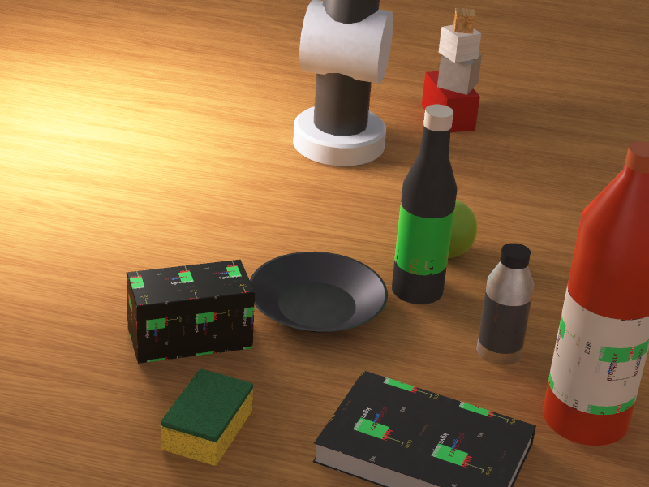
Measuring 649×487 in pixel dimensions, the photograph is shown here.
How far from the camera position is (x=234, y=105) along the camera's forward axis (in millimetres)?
1855

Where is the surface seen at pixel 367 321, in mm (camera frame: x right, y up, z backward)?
(47, -85, -1390)

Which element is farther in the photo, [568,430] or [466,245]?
[466,245]

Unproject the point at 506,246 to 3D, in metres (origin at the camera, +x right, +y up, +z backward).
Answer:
(0.189, -0.003, -1.337)

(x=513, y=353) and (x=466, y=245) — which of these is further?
(x=466, y=245)

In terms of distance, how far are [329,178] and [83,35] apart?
565mm

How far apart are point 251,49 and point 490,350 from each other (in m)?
0.823

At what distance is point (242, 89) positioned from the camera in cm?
190.1

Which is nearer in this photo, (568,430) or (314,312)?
(568,430)

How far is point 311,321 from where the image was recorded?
1.419 meters

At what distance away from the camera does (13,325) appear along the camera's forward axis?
138.5 cm

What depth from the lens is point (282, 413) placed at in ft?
4.237

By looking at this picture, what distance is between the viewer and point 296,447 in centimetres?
125.0

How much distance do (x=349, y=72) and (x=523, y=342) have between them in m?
0.469

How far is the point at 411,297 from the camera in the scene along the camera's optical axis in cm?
146.3

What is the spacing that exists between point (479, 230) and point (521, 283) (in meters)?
0.283

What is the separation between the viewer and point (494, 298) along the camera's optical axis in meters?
1.343

